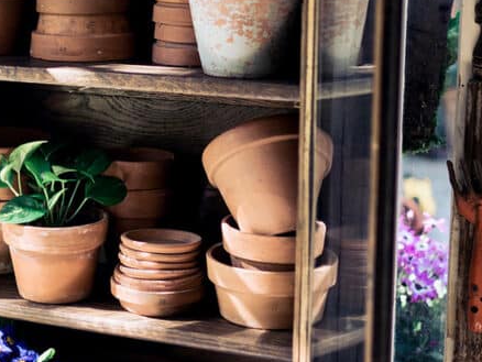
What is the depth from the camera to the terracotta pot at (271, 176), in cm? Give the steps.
Opposite edges: (202, 162), (332, 162)
Actual span across the view ~ 20.7 cm
Apparent span = 332 - 202 = 130 px
Focal length ~ 1230 px
Depth = focal length * actual span / apparent span = 1230 * 20.7 / 130 = 195.9 cm
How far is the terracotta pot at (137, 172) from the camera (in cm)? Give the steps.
Opposite edges: (108, 168), (171, 168)
Actual span across the view ~ 11.3 cm
Apparent span = 171 - 108 = 63 px
Depth = focal length * actual span / apparent span = 1230 * 11.3 / 63 = 220.6 cm
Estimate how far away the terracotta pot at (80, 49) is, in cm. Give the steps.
Opposite edges: (29, 49), (131, 48)
Actual span across the view ~ 17.3 cm
Apparent span = sqrt((131 - 29)**2 + (49 - 48)**2) = 102 px
Depth = focal length * actual span / apparent span = 1230 * 17.3 / 102 = 208.6 cm
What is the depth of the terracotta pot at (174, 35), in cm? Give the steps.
Opposite edges: (153, 32), (194, 35)
Actual span across the view ~ 6.8 cm
Apparent span = sqrt((194 - 153)**2 + (35 - 32)**2) = 41 px
Depth = focal length * actual span / apparent span = 1230 * 6.8 / 41 = 204.0 cm
